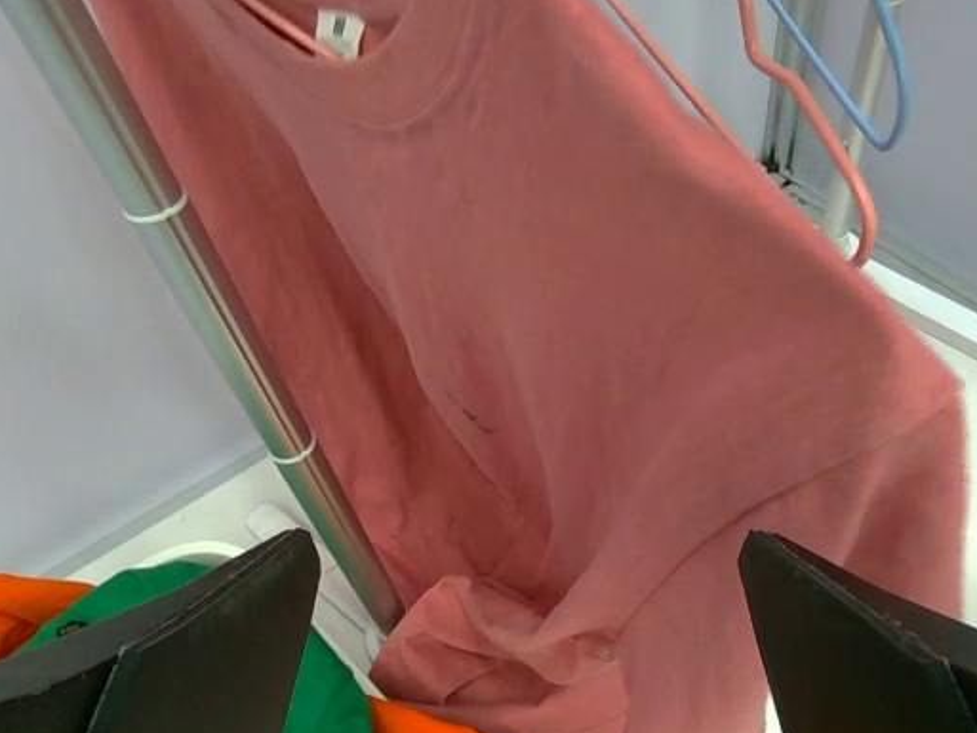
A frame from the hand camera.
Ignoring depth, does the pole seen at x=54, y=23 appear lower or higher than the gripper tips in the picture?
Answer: Higher.
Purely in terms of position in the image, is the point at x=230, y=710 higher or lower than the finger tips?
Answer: Lower.
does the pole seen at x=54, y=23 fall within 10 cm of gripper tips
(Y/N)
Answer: N.
